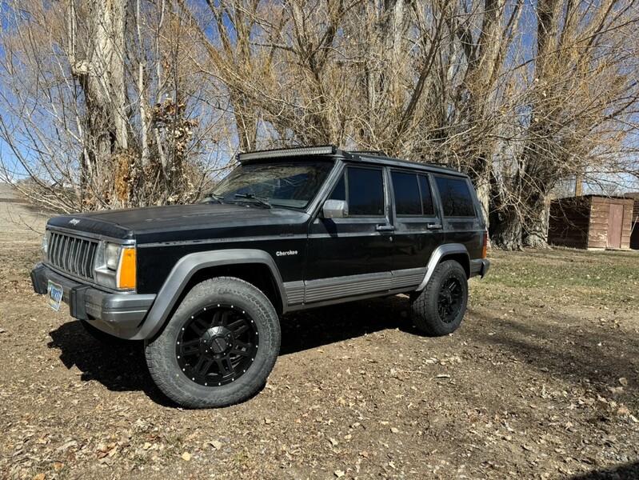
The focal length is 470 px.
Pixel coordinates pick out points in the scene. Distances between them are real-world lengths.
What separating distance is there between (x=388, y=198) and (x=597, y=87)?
792 cm

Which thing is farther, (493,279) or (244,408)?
(493,279)

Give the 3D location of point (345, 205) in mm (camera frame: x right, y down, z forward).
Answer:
(222, -292, 3938)

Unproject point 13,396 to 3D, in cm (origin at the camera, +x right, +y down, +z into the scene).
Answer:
(-230, 117, 352)

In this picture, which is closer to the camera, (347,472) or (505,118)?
(347,472)

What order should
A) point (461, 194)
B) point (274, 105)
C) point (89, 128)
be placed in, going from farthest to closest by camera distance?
point (274, 105) > point (89, 128) > point (461, 194)

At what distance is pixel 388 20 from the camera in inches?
390

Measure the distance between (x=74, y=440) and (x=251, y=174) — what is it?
2.73 metres

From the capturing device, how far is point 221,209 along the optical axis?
155 inches

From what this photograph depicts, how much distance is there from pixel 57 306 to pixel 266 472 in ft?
6.58

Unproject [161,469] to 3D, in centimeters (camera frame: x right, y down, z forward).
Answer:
(-92, 133, 272)

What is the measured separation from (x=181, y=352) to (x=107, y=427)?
0.67m

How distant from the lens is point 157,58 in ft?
23.1

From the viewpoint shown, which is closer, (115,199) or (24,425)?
(24,425)

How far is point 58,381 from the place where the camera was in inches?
151

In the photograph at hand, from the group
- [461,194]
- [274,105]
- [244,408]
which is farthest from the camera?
[274,105]

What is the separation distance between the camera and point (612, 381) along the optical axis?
4.22 metres

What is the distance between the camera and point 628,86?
10258 mm

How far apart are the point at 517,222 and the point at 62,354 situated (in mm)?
14924

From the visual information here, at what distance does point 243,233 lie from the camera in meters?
3.48

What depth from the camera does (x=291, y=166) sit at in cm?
446

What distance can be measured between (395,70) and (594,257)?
1081cm

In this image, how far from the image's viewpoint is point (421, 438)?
3180 millimetres
